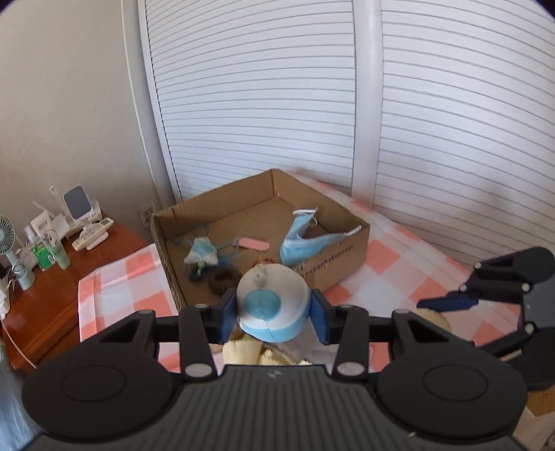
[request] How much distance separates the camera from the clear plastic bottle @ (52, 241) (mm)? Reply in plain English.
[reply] Roughly 455 millimeters from the viewpoint.
